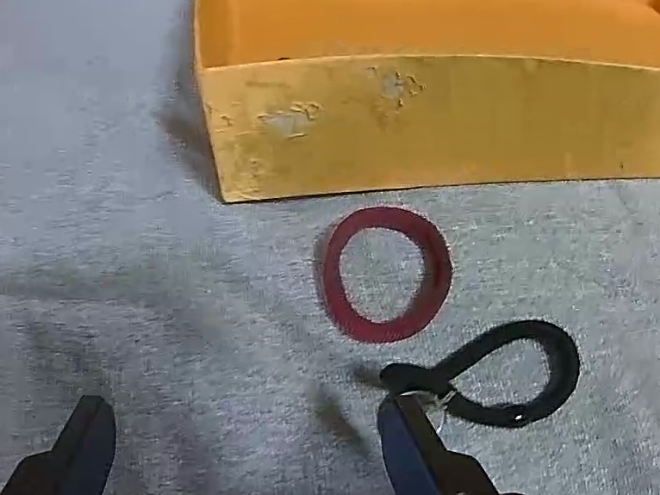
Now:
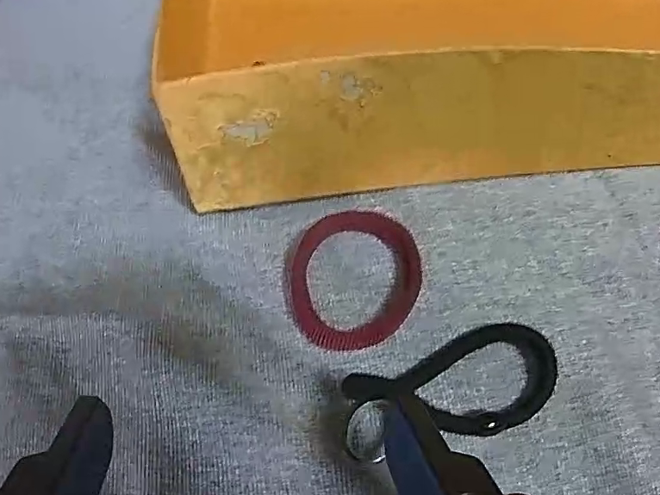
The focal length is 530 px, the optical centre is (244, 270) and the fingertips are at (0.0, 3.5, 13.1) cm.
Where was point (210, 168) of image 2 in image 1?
[245, 156]
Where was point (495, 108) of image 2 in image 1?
[523, 114]
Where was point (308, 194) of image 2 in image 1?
[338, 189]
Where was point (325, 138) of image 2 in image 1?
[361, 133]
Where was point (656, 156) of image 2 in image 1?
out of view
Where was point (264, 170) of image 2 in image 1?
[299, 162]
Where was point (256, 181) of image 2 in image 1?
[289, 172]
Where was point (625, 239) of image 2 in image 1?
[637, 246]
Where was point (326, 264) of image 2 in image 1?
[357, 257]
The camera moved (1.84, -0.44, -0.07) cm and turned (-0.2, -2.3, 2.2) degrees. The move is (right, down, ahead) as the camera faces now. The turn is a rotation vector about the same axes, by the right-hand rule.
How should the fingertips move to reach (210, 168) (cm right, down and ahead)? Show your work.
In image 1: (245, 156)
Lens distortion: small
With the camera's turn undone = (245, 156) rotated by (0.2, 2.3, -2.2) degrees = (262, 154)
Shift in x = 262 - 210 = 52 px
Pixels from centre = 262 - 244 = 18 px
Depth = (focal length * move right - pixels from centre * move ahead) / shift = (530 * 1.84 - 18 * (-0.07)) / 52 = (975.2 - (-1.26)) / 52 = 976.46 / 52 = 18.8 cm
Right of the camera = (x - centre x) * depth / focal length = (210 - 244) * 18.8 / 530 = -1.2 cm
Down from the camera = (y - centre y) * depth / focal length = (168 - 270) * 18.8 / 530 = -3.6 cm
From the fingertips = (right, down, depth) - fingertips = (-1.2, -3.6, 18.8) - (0.0, 3.5, 13.1) = (-1.2, -7.1, 5.7) cm
Between the fingers? no
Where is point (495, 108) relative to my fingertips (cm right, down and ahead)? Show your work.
In image 1: (523, 114)
Lens distortion: too large to triangulate
Depth by eye ≈ 16.3 cm
Right of the camera ≈ 8.7 cm
Down from the camera ≈ -5.6 cm
From the fingertips = (right, down, depth) - fingertips = (8.7, -5.6, 16.3) - (0.0, 3.5, 13.1) = (8.7, -9.1, 3.2) cm
Between the fingers? no
